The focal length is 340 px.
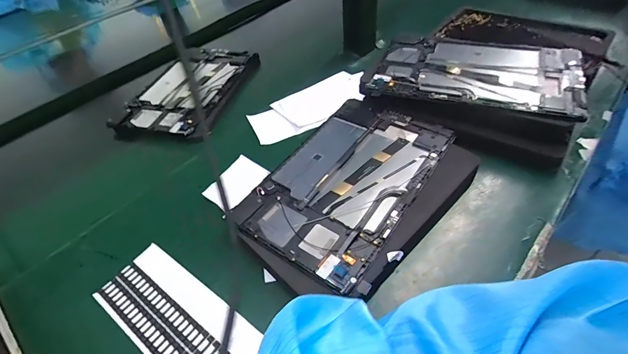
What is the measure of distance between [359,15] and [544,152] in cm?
33.8

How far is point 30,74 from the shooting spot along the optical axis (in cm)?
120.6

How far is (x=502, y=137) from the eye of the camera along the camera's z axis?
1.314ft

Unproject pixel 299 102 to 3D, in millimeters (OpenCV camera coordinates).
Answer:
(-25, -128, 588)

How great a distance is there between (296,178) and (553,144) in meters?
0.290

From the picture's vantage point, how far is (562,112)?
14.61 inches

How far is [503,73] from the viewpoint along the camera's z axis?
43.5 cm

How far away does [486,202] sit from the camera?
0.367 meters

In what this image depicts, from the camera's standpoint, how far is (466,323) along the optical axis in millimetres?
195

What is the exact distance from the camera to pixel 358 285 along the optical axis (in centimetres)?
29.1

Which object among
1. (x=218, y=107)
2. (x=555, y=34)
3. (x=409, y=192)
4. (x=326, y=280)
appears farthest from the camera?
(x=555, y=34)

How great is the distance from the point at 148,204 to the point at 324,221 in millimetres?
218

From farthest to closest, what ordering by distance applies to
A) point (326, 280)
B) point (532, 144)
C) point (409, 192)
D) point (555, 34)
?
point (555, 34) > point (532, 144) > point (409, 192) > point (326, 280)

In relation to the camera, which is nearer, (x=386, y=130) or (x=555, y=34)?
(x=386, y=130)

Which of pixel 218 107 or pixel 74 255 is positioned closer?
pixel 74 255

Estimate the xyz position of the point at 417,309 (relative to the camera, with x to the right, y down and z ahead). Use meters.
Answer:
(0.063, 0.081, 0.208)

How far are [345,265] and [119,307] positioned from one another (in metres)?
0.215

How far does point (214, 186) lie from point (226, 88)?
0.218 meters

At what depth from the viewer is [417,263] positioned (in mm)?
331

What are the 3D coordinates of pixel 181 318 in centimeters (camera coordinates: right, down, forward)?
(-11.9, 12.7, 30.7)

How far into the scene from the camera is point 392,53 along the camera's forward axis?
1.594ft

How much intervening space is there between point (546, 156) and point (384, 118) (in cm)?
18.5
